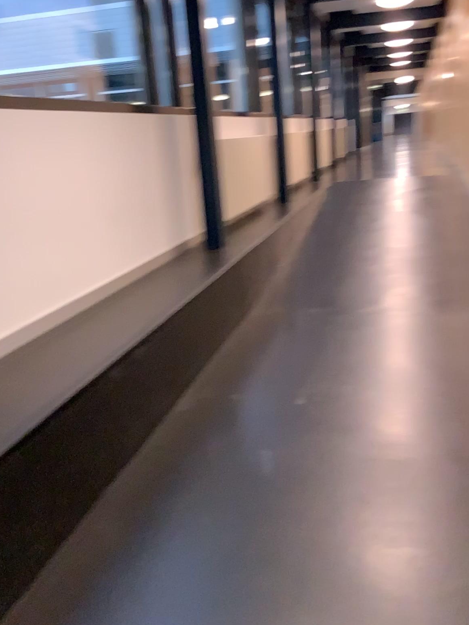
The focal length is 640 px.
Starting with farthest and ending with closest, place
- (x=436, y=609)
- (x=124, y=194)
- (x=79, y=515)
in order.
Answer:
(x=124, y=194) > (x=79, y=515) > (x=436, y=609)

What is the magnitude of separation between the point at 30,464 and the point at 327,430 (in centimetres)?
137

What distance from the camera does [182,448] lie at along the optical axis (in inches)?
116

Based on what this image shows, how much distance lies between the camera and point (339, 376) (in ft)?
11.9

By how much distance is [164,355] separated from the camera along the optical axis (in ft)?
11.7

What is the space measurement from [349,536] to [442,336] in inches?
85.6

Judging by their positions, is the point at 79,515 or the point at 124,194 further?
the point at 124,194

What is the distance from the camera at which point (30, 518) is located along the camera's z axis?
2.22 m

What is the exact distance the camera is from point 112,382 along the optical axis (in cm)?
289

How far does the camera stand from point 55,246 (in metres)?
3.46

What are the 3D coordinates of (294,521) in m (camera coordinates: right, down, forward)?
(0.22, 0.75, 2.32)

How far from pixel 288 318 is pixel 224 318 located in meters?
0.47

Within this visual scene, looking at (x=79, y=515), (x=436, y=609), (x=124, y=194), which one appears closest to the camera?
(x=436, y=609)

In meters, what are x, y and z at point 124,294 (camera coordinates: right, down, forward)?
(-0.65, -0.11, 3.86)

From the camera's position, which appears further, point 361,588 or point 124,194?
point 124,194

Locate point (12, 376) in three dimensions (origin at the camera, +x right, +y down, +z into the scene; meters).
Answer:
(-0.87, 0.25, 2.54)

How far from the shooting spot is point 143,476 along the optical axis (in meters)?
2.72

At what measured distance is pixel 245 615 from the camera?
1.89m

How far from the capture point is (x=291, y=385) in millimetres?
3570

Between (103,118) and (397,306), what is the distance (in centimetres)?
244

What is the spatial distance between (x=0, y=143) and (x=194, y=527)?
1.90 m

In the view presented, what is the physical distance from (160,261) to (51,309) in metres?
1.48
